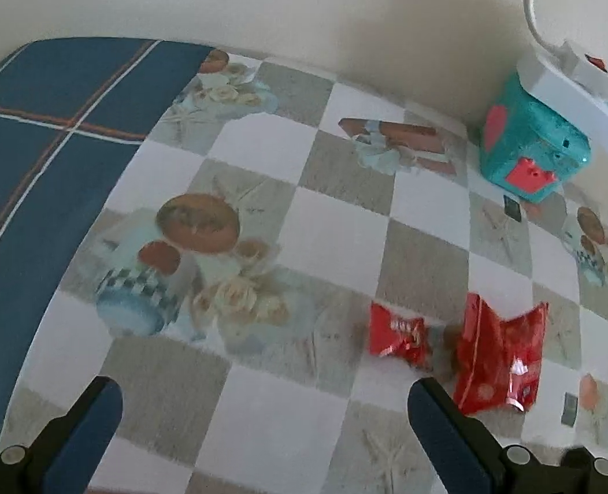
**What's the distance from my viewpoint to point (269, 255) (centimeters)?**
20.6cm

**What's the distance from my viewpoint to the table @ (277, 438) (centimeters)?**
15.9cm

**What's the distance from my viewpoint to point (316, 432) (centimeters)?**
16.4cm

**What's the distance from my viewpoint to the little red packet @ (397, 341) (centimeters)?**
17.8cm

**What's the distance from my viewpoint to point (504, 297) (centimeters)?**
22.5cm

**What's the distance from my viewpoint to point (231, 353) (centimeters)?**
17.6cm

